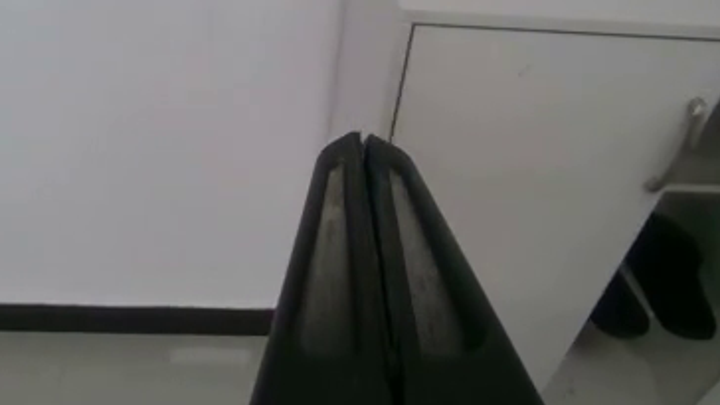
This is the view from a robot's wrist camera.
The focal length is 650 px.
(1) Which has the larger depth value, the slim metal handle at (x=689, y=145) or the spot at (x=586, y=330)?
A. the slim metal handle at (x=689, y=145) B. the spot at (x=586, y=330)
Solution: B
